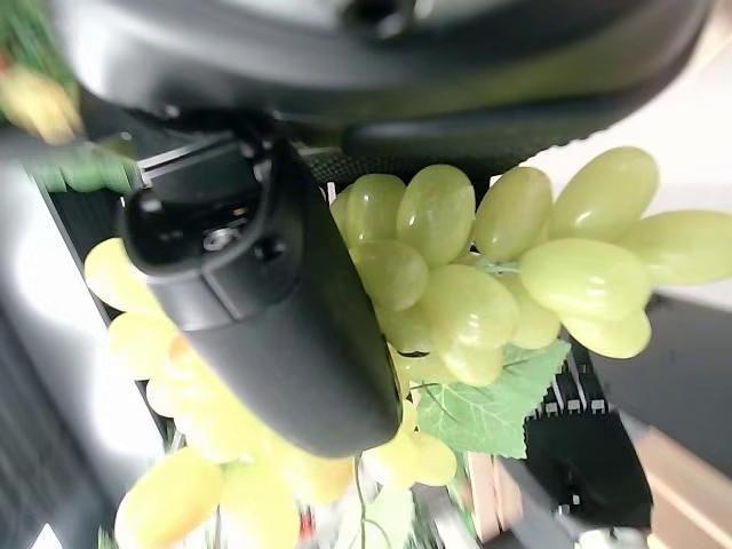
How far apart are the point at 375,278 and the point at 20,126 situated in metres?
0.17

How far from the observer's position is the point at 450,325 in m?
0.09

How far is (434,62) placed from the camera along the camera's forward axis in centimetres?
4.4

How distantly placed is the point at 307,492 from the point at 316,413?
3.3 centimetres

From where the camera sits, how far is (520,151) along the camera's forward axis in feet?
0.24

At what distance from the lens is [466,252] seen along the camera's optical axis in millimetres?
102

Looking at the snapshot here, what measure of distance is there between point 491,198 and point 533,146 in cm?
3.3

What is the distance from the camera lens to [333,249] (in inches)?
2.59

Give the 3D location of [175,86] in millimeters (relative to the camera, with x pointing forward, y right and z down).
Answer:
(44, -24, -25)

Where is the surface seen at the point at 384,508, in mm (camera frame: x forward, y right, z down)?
(106, 6, 70)

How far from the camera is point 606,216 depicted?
92 mm

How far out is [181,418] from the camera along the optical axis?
0.306 feet

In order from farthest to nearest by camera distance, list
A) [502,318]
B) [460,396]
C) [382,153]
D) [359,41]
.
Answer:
[460,396], [502,318], [382,153], [359,41]

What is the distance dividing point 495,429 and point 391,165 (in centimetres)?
13.1

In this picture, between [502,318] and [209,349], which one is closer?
[209,349]

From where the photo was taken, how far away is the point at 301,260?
0.182 feet

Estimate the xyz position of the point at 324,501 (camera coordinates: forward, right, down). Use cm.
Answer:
(9.0, -1.1, 5.7)

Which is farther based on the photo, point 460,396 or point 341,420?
point 460,396

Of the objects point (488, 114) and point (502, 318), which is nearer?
point (488, 114)

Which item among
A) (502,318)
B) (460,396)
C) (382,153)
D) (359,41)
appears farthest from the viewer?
(460,396)

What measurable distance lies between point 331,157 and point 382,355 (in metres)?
0.05

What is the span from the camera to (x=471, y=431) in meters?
0.16

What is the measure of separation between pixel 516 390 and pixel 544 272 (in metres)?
0.08
